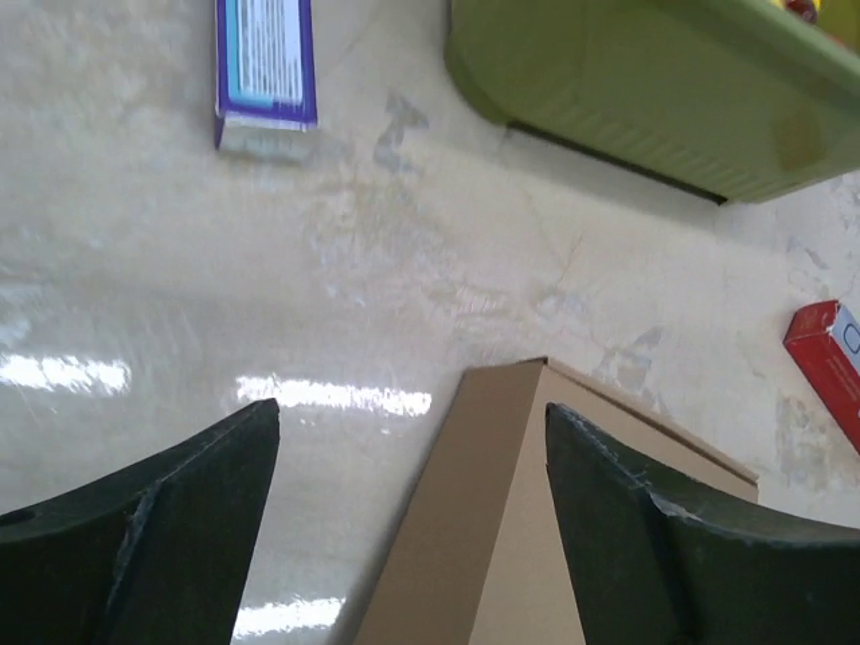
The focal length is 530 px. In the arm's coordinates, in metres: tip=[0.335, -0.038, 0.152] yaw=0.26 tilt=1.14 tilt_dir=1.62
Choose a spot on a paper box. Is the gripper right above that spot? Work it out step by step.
Paper box: pixel (476, 567)
Spot straight below the gripper: (304, 435)
Gap right in the picture ~ 0.066 m
Gap up in the picture ~ -0.059 m
Picture right, in the arm's axes = (cos(yaw), sin(yaw)) = (cos(0.26), sin(0.26)) = (0.966, 0.257)
Picture up, in the arm's axes = (-sin(yaw), cos(yaw)) = (-0.257, 0.966)
Move = gap right * picture right + gap up * picture up = 0.066 * (0.966, 0.257) + (-0.059) * (-0.257, 0.966) = (0.079, -0.040) m
Goal = tip + move = (0.335, -0.038) + (0.079, -0.040) = (0.414, -0.078) m
Distance to move = sqrt(0.079**2 + (-0.040)**2) = 0.089 m
Lined up (within 0.02 m)? 0.089 >= 0.02, so no
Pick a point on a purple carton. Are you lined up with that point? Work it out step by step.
Purple carton: pixel (264, 39)
Spot straight below the gripper: (304, 435)
Gap right in the picture ~ -0.043 m
Gap up in the picture ~ 0.192 m
Picture right, in the arm's axes = (cos(yaw), sin(yaw)) = (cos(0.26), sin(0.26)) = (0.966, 0.257)
Picture up, in the arm's axes = (-sin(yaw), cos(yaw)) = (-0.257, 0.966)
Move = gap right * picture right + gap up * picture up = -0.043 * (0.966, 0.257) + 0.192 * (-0.257, 0.966) = (-0.091, 0.174) m
Goal = tip + move = (0.335, -0.038) + (-0.091, 0.174) = (0.244, 0.136) m
Distance to move = sqrt((-0.091)**2 + 0.174**2) = 0.196 m
Lined up (within 0.02 m)? 0.196 >= 0.02, so no
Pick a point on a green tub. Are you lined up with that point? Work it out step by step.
Green tub: pixel (723, 97)
Spot straight below the gripper: (304, 435)
Gap right in the picture ~ 0.209 m
Gap up in the picture ~ 0.197 m
Picture right, in the arm's axes = (cos(yaw), sin(yaw)) = (cos(0.26), sin(0.26)) = (0.966, 0.257)
Picture up, in the arm's axes = (-sin(yaw), cos(yaw)) = (-0.257, 0.966)
Move = gap right * picture right + gap up * picture up = 0.209 * (0.966, 0.257) + 0.197 * (-0.257, 0.966) = (0.151, 0.244) m
Goal = tip + move = (0.335, -0.038) + (0.151, 0.244) = (0.486, 0.206) m
Distance to move = sqrt(0.151**2 + 0.244**2) = 0.287 m
Lined up (within 0.02 m)? 0.287 >= 0.02, so no
